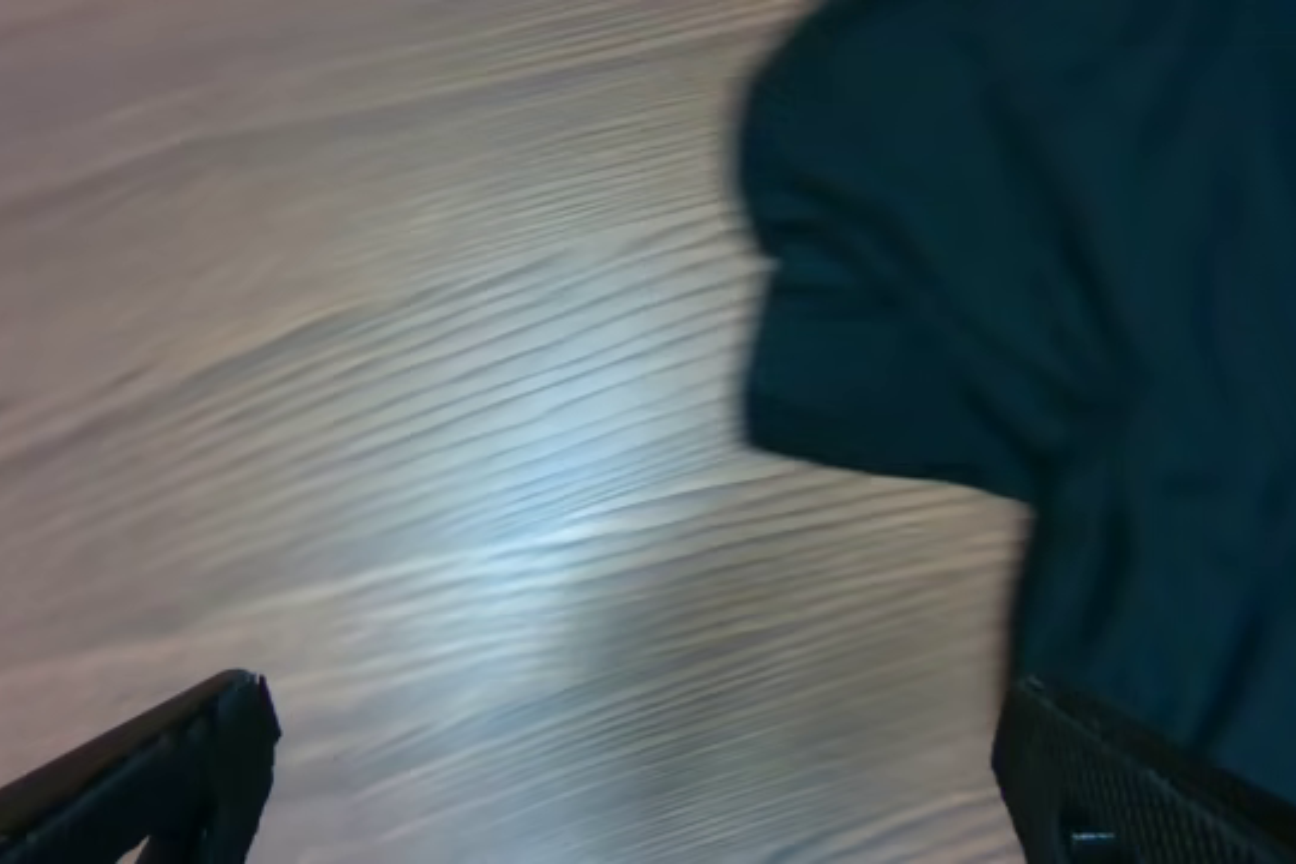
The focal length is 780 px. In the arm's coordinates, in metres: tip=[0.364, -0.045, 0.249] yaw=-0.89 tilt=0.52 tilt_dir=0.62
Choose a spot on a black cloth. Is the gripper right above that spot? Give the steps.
Black cloth: pixel (1076, 190)
Spot straight below the gripper: (615, 558)
Error right in the image ≈ 0.218 m
Error up in the image ≈ 0.176 m
Image right, in the arm's axes = (cos(yaw), sin(yaw)) = (cos(-0.89), sin(-0.89)) = (0.629, -0.777)
Image up, in the arm's axes = (-sin(yaw), cos(yaw)) = (0.777, 0.629)
Move = error right · image right + error up · image up = 0.218 · (0.629, -0.777) + 0.176 · (0.777, 0.629) = (0.274, -0.059) m
New position = tip + move = (0.364, -0.045) + (0.274, -0.059) = (0.638, -0.104) m
Distance to move = √(0.274² + (-0.059)²) = 0.280 m
Lined up (within 0.02 m)? 0.280 ≥ 0.02, so no
